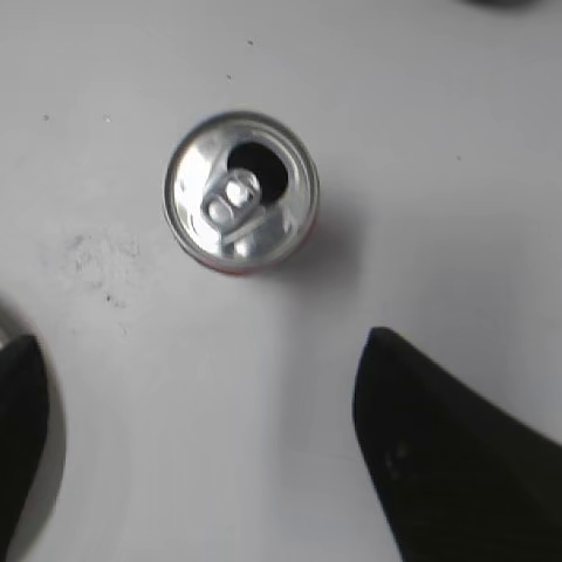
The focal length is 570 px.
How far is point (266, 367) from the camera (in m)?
0.33
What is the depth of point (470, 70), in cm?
32.4
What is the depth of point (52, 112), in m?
0.34
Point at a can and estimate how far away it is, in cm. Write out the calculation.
Position in the image: (241, 184)
Edge pixels: (206, 122), (276, 263)
Size in pixels = √((276 − 206)² + (263 − 122)²) = 157 px
Physical size ≈ 5.3 cm
Depth = focal length × physical size / size in pixels = 570 × 5.3 / 157 = 19.2 cm
